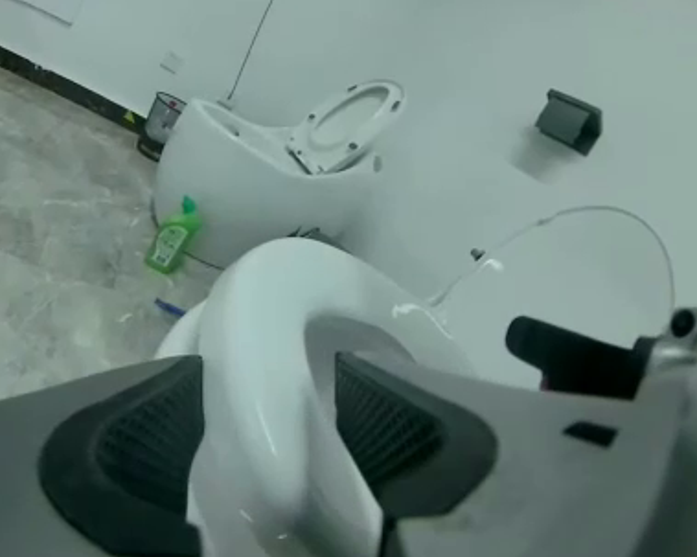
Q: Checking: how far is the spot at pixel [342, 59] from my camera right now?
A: 1229 mm.
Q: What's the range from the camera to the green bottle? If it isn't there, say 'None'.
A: 595 mm.
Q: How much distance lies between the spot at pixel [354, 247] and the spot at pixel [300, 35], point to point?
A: 1096 mm.
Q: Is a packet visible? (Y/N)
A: N.
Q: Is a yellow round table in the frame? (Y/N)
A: N.
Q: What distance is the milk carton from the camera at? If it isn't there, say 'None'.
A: None
